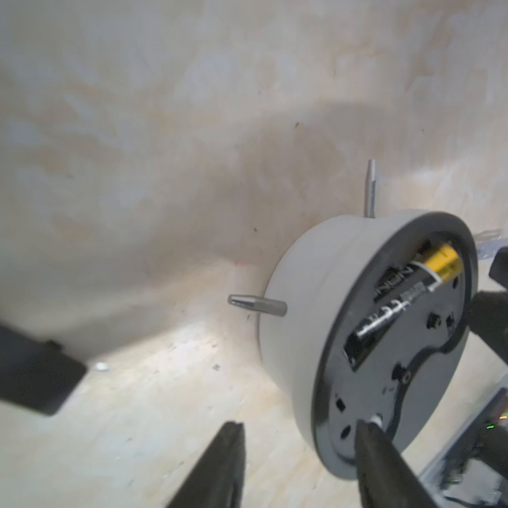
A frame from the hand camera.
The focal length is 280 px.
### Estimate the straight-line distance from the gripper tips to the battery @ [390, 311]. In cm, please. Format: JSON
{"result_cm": 5.1}

